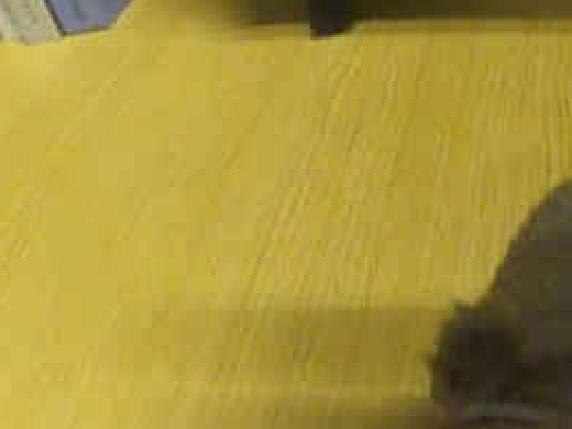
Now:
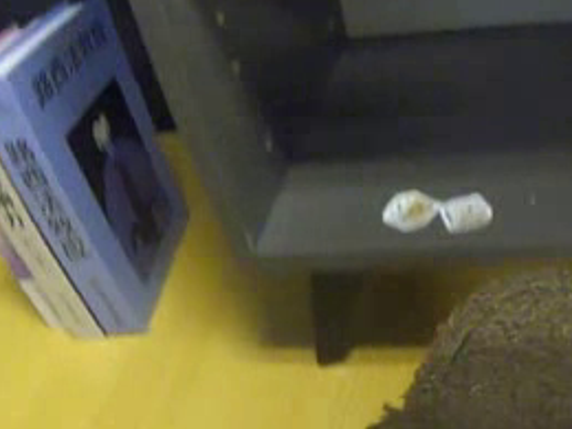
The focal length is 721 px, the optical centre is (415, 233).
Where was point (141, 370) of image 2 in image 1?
[95, 65]
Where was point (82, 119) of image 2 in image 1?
out of view
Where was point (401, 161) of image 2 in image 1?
out of view
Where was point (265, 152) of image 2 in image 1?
out of view
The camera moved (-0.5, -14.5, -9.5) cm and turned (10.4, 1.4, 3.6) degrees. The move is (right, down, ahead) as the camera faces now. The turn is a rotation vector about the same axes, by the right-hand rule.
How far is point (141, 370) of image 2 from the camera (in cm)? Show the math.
Same point in image 1: (95, 65)
Lens distortion: too large to triangulate
Depth by eye: about 49.2 cm
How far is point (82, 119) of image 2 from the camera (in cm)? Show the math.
Same point in image 1: out of view, so can't triangulate
Depth by eye: about 47.8 cm
